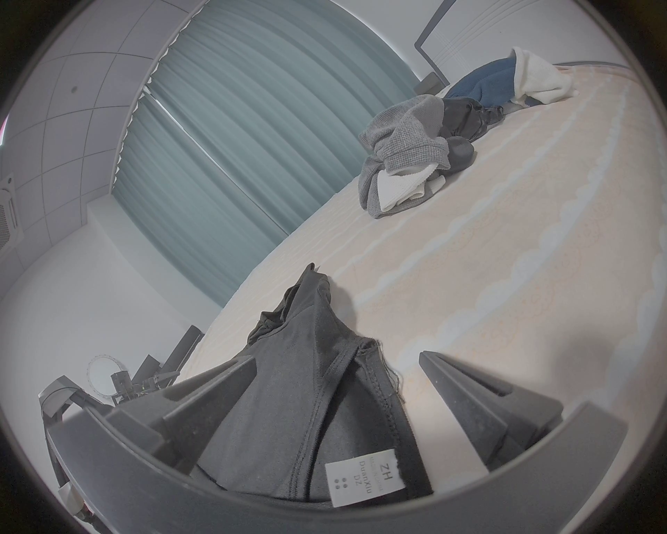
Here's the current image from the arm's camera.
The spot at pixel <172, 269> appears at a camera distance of 75.8 inches.
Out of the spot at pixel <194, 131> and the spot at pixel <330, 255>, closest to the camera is the spot at pixel <330, 255>.
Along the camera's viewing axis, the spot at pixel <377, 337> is 4.9 inches out.
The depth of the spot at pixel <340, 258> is 11.0 inches.
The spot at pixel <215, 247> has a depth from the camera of 69.8 inches.
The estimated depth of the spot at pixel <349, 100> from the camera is 41.8 inches.
